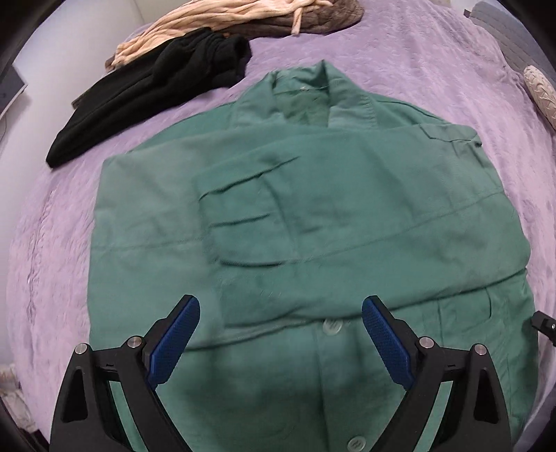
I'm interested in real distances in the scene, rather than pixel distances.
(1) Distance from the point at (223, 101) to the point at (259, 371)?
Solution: about 298 mm
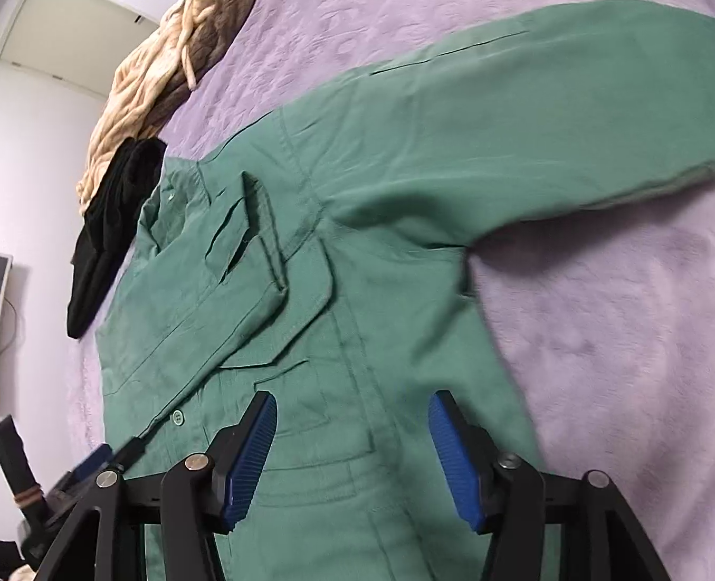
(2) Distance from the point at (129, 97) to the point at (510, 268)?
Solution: about 763 mm
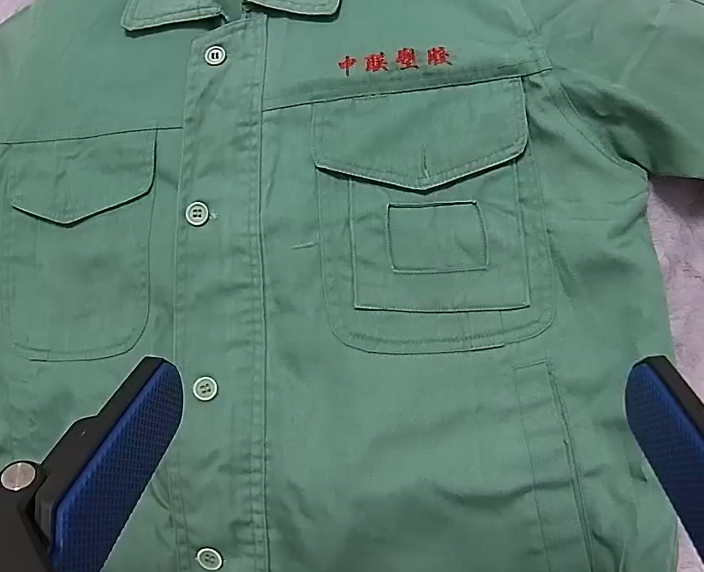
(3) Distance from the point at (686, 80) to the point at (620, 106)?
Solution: about 74 mm
